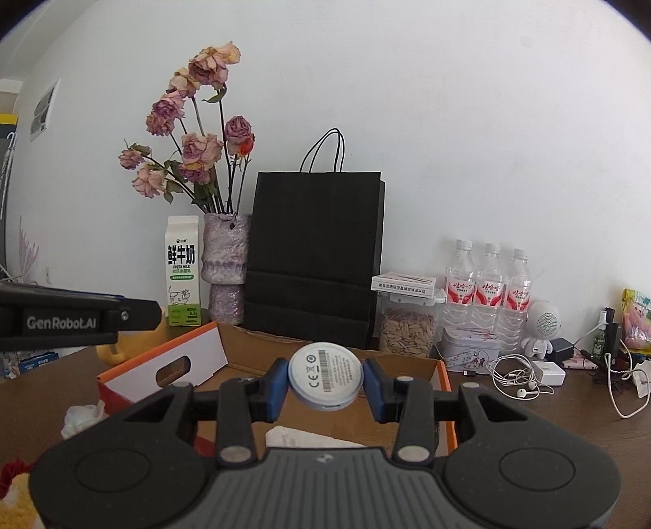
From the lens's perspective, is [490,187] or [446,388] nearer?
[446,388]

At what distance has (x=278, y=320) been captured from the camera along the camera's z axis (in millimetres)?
590

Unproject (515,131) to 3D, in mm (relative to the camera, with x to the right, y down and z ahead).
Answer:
(407, -349, 485)

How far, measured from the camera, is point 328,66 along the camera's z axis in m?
0.567

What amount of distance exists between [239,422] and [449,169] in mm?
622

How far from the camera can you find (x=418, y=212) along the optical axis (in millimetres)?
583

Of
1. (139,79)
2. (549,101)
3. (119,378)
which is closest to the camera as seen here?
(119,378)

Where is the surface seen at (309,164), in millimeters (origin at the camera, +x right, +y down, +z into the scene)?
(-37, -284, 620)

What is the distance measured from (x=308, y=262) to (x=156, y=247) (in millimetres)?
536

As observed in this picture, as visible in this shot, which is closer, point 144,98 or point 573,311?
point 573,311

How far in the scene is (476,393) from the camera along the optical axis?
82 millimetres

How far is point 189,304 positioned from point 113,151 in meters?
0.749

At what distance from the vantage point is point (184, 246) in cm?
56.7

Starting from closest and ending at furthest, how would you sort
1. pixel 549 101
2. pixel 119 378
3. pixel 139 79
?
pixel 119 378
pixel 549 101
pixel 139 79

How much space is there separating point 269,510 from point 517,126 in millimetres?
727

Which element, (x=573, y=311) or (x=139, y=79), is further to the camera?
(x=139, y=79)

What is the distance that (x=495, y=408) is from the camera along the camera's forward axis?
0.248 ft

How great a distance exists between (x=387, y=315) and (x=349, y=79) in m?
0.532

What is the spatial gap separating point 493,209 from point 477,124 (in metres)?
0.190

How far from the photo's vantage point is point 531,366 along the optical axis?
43.6cm

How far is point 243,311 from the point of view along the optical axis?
2.102 feet

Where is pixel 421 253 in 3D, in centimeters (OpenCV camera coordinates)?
(19.5, -8.3, 59.7)

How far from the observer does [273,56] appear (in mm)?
595
